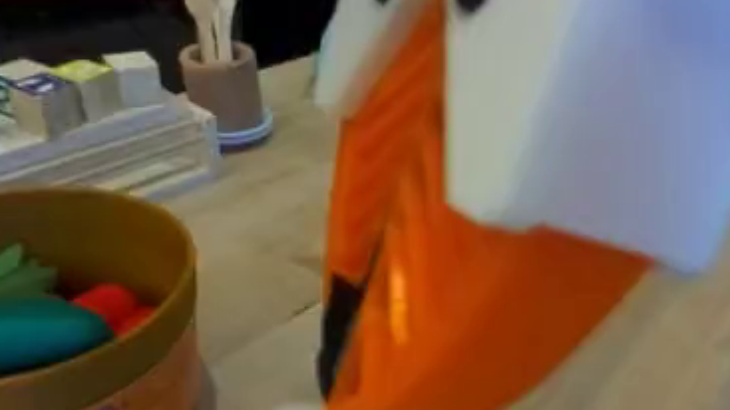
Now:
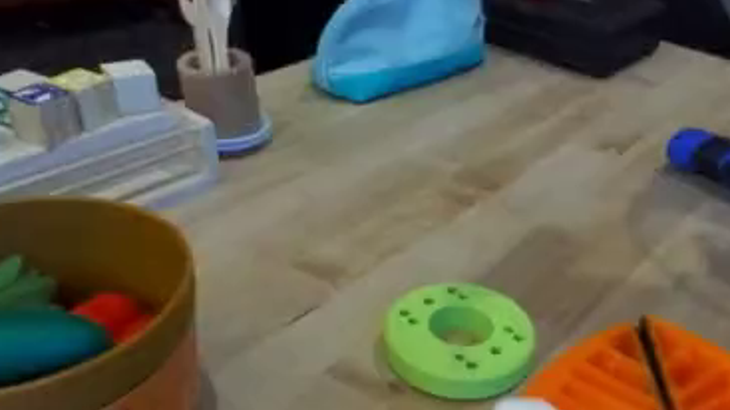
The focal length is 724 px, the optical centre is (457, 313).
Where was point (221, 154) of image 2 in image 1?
[223, 147]
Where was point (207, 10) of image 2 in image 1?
[211, 3]
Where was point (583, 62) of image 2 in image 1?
hidden
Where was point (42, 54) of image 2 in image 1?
[44, 45]
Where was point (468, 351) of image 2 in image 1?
hidden
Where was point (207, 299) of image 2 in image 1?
[207, 293]
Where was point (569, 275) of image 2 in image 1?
hidden
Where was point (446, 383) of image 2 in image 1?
hidden
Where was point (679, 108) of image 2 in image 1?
hidden
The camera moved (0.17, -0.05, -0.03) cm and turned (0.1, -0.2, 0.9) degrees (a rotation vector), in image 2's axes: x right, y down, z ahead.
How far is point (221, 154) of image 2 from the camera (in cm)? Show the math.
Same point in image 1: (223, 147)
Lens distortion: small
With the camera's turn undone = (223, 147) rotated by (-0.1, 0.2, -0.9) degrees = (223, 152)
Shift in x = 223 - 221 = 2 px, too small to triangulate
Depth by eye ≈ 60.1 cm
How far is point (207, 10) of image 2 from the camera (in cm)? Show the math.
Same point in image 1: (211, 3)
Lens distortion: small
With the camera's turn undone = (211, 3) rotated by (-0.1, 0.2, -0.9) degrees = (209, 9)
Shift in x = 209 - 207 = 2 px, too small to triangulate
Depth by eye ≈ 58.4 cm
